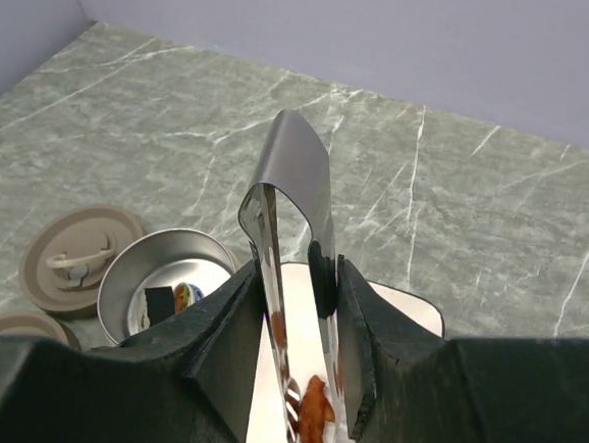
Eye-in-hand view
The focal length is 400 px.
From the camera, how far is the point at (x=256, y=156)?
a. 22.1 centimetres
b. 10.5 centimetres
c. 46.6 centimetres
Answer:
c. 46.6 centimetres
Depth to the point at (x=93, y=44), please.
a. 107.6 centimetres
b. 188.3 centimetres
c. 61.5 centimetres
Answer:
c. 61.5 centimetres
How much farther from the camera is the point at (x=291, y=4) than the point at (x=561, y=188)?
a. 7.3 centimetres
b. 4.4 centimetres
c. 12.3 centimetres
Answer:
a. 7.3 centimetres
